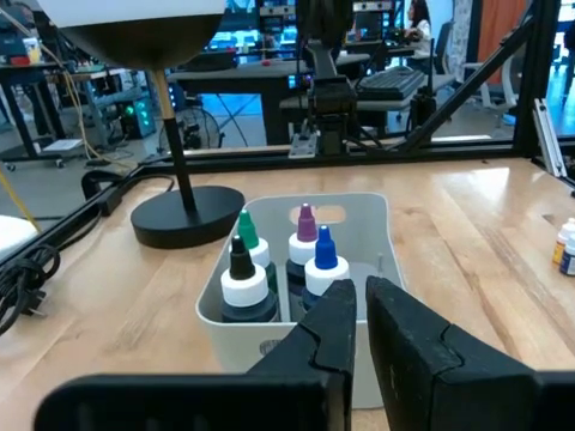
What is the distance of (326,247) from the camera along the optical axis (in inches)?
9.19

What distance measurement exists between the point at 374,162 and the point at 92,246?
484mm

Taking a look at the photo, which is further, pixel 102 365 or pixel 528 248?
pixel 528 248

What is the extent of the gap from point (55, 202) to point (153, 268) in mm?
3164

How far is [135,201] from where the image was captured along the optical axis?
0.65 m

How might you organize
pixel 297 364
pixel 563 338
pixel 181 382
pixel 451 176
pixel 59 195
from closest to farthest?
pixel 181 382 < pixel 297 364 < pixel 563 338 < pixel 451 176 < pixel 59 195

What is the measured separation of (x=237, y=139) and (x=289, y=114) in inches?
94.45

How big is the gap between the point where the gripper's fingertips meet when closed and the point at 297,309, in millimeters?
171

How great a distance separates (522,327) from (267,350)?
8.55 inches

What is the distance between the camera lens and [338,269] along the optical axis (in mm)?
234

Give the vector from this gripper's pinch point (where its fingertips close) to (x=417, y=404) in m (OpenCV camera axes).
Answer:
(0.003, 0.013, -0.042)

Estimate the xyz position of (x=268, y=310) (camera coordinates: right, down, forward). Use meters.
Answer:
(-0.011, 0.059, 0.240)

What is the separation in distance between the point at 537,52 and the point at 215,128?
3.12m

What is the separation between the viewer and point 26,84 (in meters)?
3.78

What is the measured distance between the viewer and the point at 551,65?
0.63 metres

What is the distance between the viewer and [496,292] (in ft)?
1.14

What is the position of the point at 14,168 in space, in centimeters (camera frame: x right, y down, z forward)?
(-275.0, -47.9, 415.2)

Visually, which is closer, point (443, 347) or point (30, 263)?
point (443, 347)

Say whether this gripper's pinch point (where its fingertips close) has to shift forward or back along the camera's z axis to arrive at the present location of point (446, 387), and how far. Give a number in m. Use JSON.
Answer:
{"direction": "back", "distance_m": 0.054}

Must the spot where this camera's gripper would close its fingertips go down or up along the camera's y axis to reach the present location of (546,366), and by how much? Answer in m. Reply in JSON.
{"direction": "down", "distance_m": 0.091}

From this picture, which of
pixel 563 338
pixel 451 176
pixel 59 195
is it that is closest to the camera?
pixel 563 338

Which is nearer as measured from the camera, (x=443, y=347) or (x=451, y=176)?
(x=443, y=347)

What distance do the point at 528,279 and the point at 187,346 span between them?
0.32 metres

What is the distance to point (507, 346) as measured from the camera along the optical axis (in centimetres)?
28.8

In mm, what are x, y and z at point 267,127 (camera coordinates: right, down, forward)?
(-56, -259, 1157)

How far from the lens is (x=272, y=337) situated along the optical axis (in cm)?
22.8

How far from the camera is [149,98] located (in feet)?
16.00
